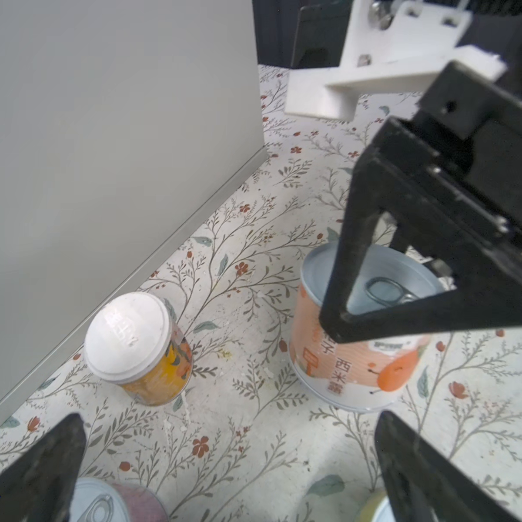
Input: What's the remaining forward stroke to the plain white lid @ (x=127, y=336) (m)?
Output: 0.109 meters
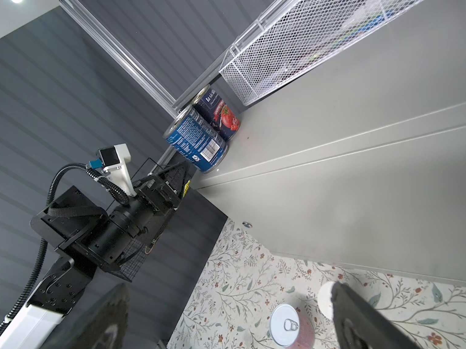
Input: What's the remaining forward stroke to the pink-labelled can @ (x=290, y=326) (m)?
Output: 0.187 meters
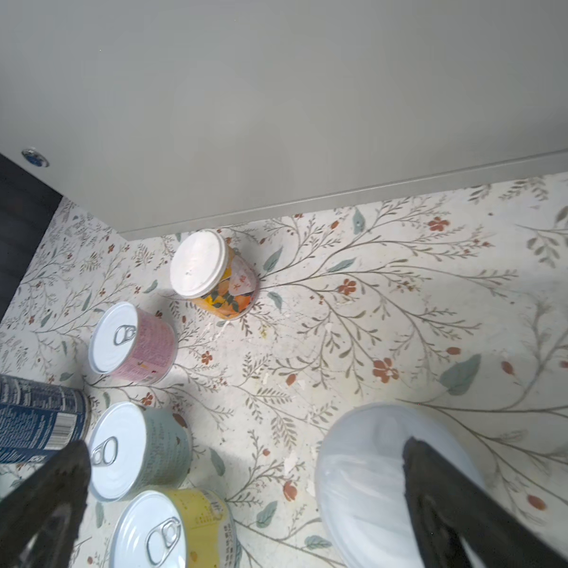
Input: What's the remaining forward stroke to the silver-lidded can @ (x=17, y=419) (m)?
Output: 0.175 meters
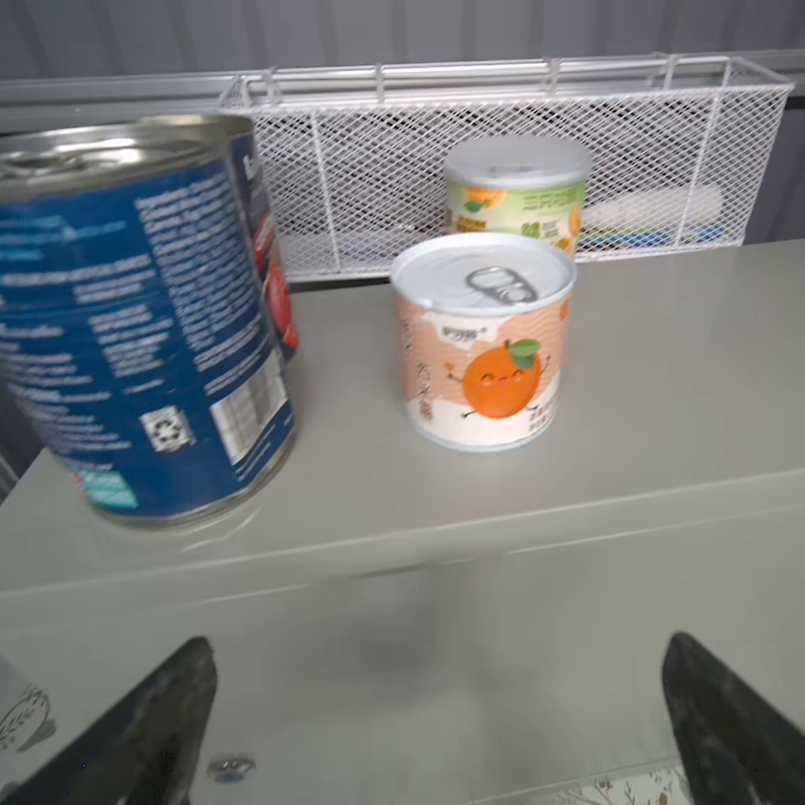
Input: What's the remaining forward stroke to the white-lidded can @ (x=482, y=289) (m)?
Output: 0.111 meters
